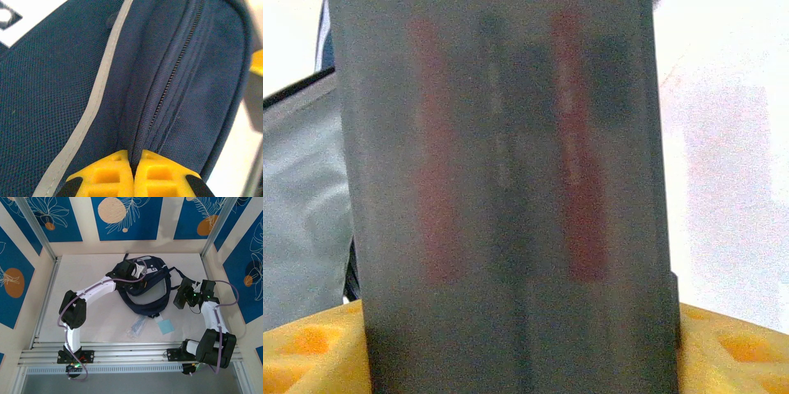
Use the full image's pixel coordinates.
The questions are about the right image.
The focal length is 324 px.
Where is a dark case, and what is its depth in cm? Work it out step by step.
Pixel: (501, 188)
Edges: (352, 210), (664, 183)
Apparent size = sqrt((664 - 352)^2 + (210 - 183)^2) = 313 px
Real size: about 7.1 cm
Distance = focal length * real size / apparent size = 324 * 7.1 / 313 = 7.3 cm
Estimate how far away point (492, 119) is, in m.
0.068
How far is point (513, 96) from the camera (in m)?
0.067
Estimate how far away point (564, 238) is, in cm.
6.9
